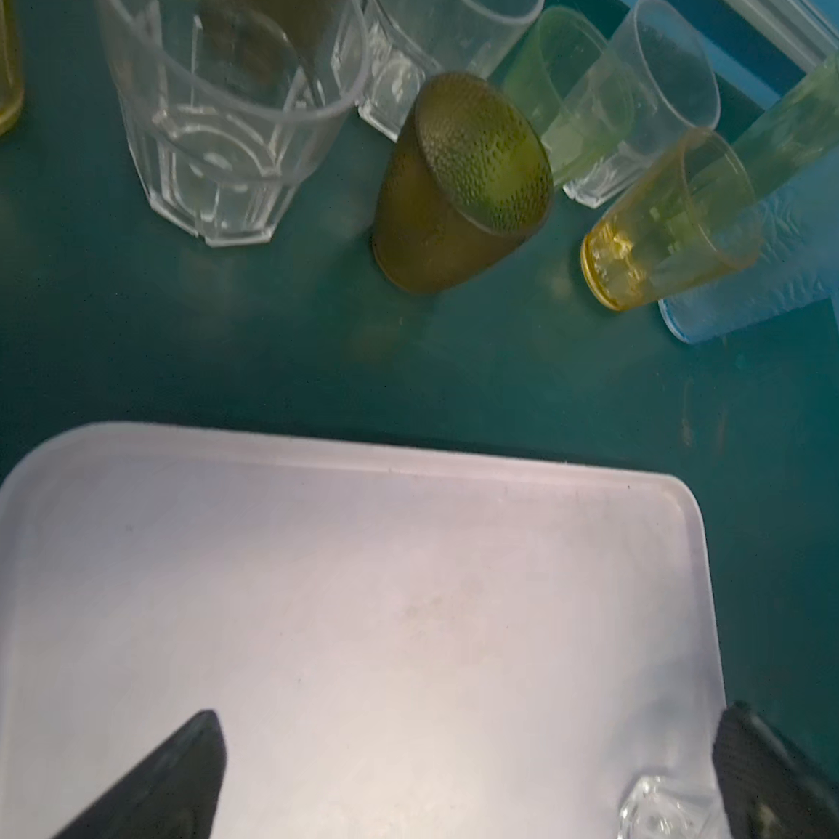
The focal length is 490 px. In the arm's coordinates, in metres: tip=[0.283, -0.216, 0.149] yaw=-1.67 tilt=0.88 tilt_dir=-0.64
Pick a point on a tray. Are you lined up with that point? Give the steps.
Tray: at (438, 625)
Going straight down, the gripper lands at: (292, 654)
Gap right in the picture ~ 0.069 m
Gap up in the picture ~ 0.007 m
Picture right, in the arm's axes = (cos(yaw), sin(yaw)) = (cos(-1.67), sin(-1.67)) = (-0.099, -0.995)
Picture up, in the arm's axes = (-sin(yaw), cos(yaw)) = (0.995, -0.099)
Move = gap right * picture right + gap up * picture up = 0.069 * (-0.099, -0.995) + 0.007 * (0.995, -0.099) = (0.000, -0.069) m
Target = tip + move = (0.283, -0.216) + (0.000, -0.069) = (0.283, -0.285) m
Distance to move = sqrt(0.000**2 + (-0.069)**2) = 0.069 m
Lined up (within 0.02 m)? 0.069 >= 0.02, so no
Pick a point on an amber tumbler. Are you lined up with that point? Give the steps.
Amber tumbler: at (467, 183)
Going straight down, the gripper lands at: (292, 654)
Gap right in the picture ~ 0.038 m
Gap up in the picture ~ 0.177 m
Picture right, in the arm's axes = (cos(yaw), sin(yaw)) = (cos(-1.67), sin(-1.67)) = (-0.099, -0.995)
Picture up, in the arm's axes = (-sin(yaw), cos(yaw)) = (0.995, -0.099)
Move = gap right * picture right + gap up * picture up = 0.038 * (-0.099, -0.995) + 0.177 * (0.995, -0.099) = (0.172, -0.055) m
Target = tip + move = (0.283, -0.216) + (0.172, -0.055) = (0.455, -0.271) m
Distance to move = sqrt(0.172**2 + (-0.055)**2) = 0.181 m
Lined up (within 0.02 m)? 0.181 >= 0.02, so no
